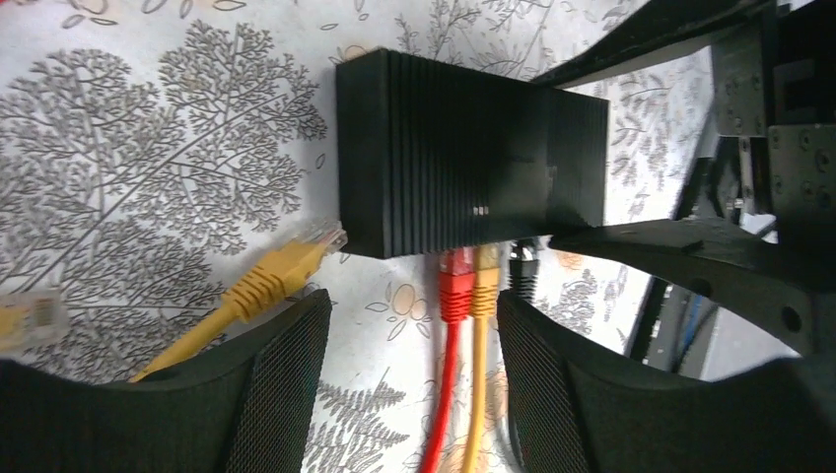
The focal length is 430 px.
Input: Please say distance from gripper finger tip until the yellow plug located at [283, 270].
[A] 5 cm
[B] 2 cm
[C] 10 cm
Output: A
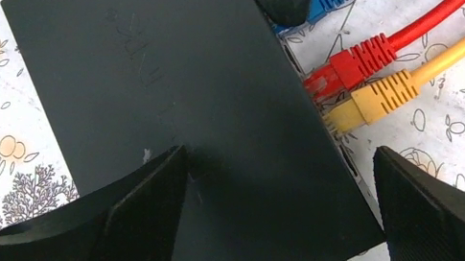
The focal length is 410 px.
Input: Please say distance from gripper finger tip until the red plug.
[A] 4 cm
[B] 8 cm
Output: A
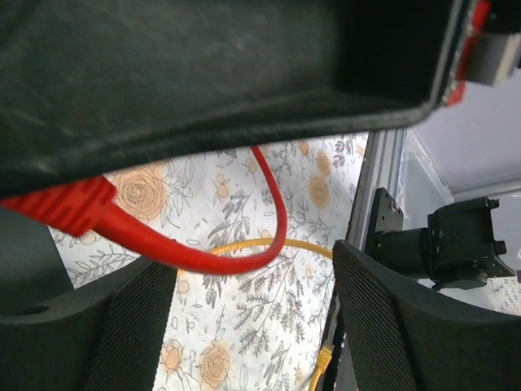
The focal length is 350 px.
Input: Please say distance from gripper finger tip until the yellow plug located at [325, 352].
[A] 54 cm
[B] 26 cm
[C] 112 cm
[D] 12 cm
Output: B
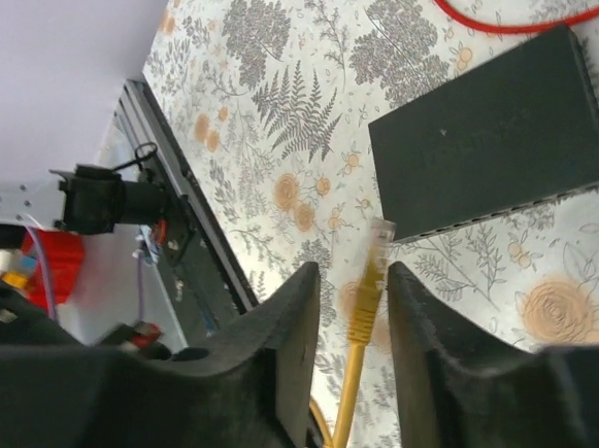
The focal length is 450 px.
Input: Please say distance from gripper finger tip until the black TP-Link switch.
[A] 18 cm
[B] 36 cm
Output: A
